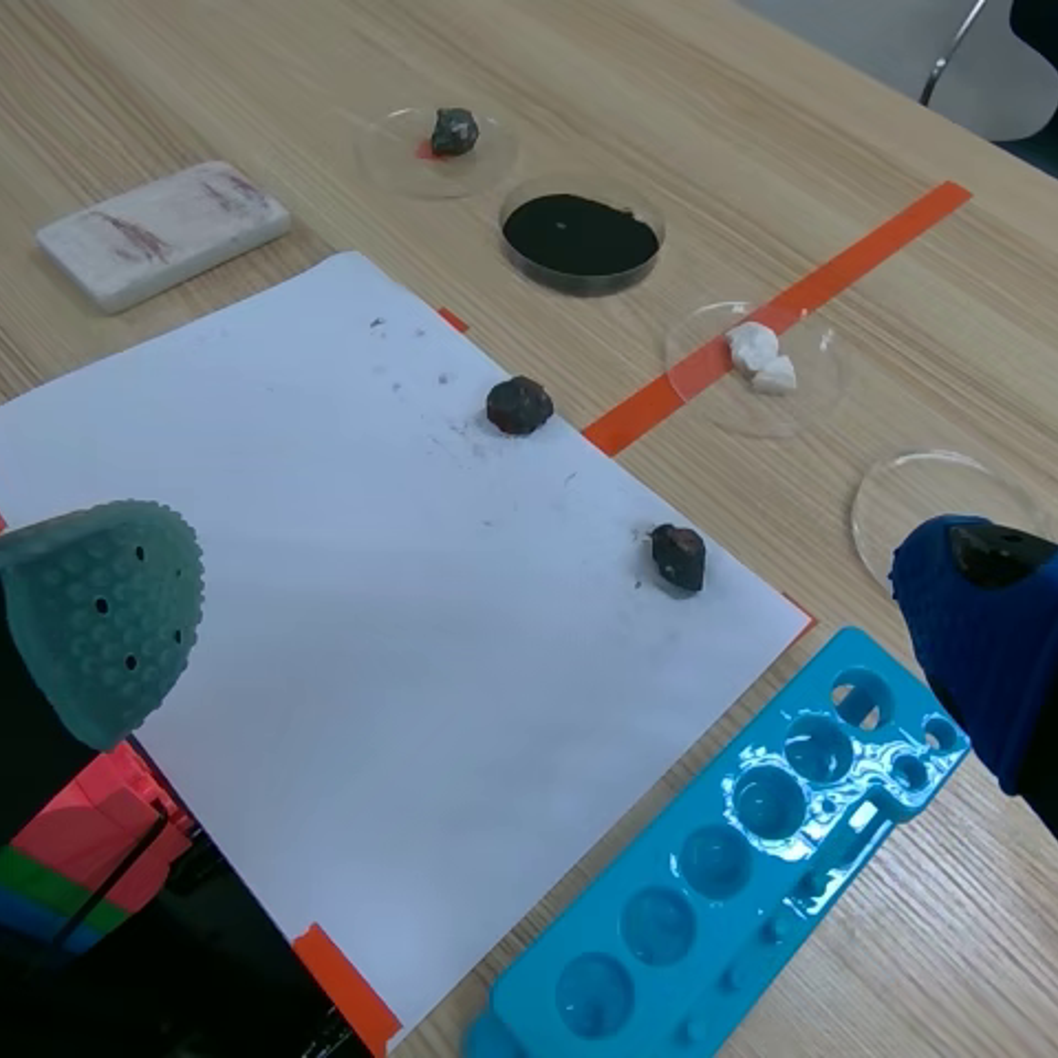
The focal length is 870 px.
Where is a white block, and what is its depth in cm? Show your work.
Position in the image: (179, 225)
Edge pixels: (68, 275), (255, 187)
Apparent span = sqrt((255 - 68)**2 + (275 - 187)**2) = 207 px
Actual span ~ 10.0 cm
Distance from the camera = focal length * actual span / apparent span = 870 * 10.0 / 207 = 42.0 cm
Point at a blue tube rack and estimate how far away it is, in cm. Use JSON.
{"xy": [664, 953], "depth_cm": 22.4}
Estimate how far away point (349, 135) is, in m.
0.497
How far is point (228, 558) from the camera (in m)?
0.336
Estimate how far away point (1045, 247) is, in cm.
51.0
